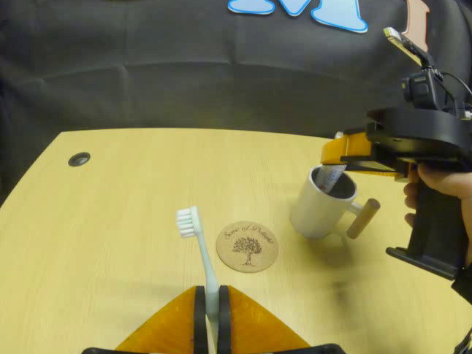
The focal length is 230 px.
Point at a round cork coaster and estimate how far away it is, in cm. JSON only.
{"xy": [248, 242], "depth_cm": 35.5}
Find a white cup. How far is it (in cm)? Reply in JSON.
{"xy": [318, 208], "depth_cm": 32.1}
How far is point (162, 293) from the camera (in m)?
0.284
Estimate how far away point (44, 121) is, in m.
0.597
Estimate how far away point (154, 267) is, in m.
0.313
